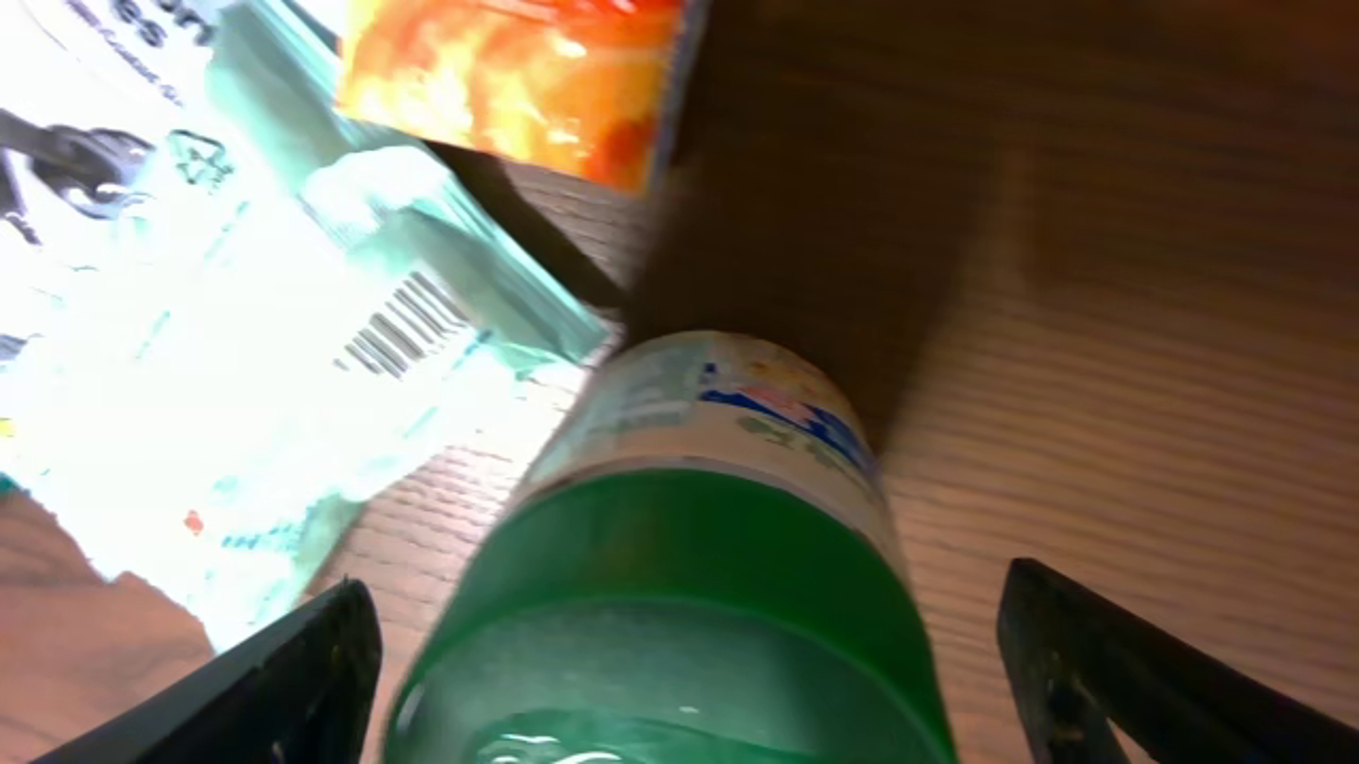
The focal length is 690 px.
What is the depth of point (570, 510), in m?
0.09
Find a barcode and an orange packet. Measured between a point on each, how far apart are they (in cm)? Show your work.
Barcode: at (417, 327), depth ≈ 12.3 cm
Orange packet: at (536, 81), depth ≈ 10.0 cm
Difference in the image plane ≈ 4.3 cm
Depth difference = 12.3 - 10.0 = 2.3 cm
Distance = √(difference in the image plane² + depth difference²) = √(4.3² + 2.3²) = 4.9 cm
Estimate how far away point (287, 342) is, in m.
0.12
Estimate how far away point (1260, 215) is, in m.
0.12
